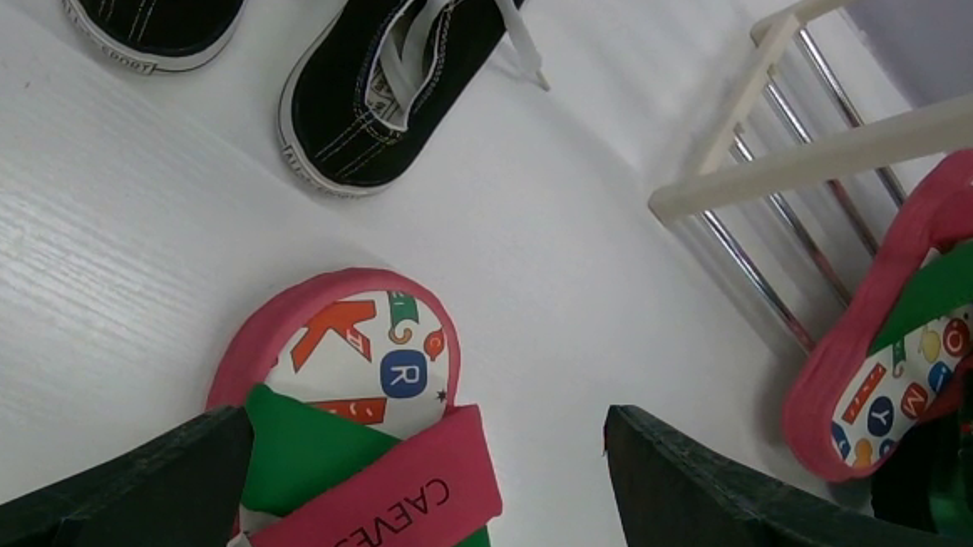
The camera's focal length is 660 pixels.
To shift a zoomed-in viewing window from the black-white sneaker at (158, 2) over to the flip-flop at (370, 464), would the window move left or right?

right

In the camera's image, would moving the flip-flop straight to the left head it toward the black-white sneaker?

yes

